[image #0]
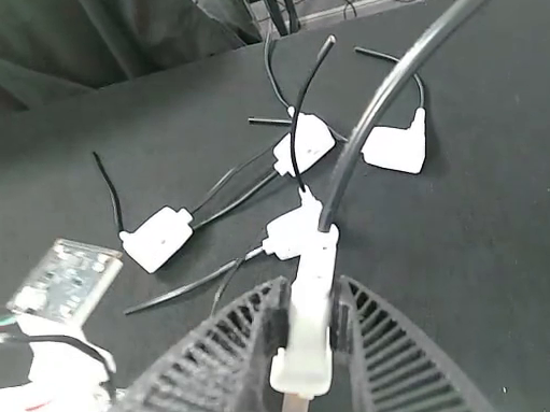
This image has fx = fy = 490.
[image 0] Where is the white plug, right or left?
left

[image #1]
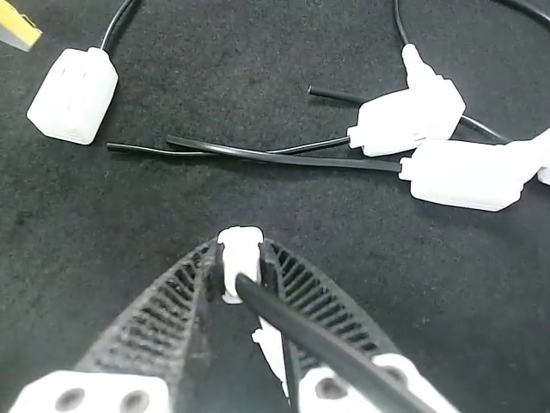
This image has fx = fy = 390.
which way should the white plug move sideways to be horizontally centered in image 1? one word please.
right

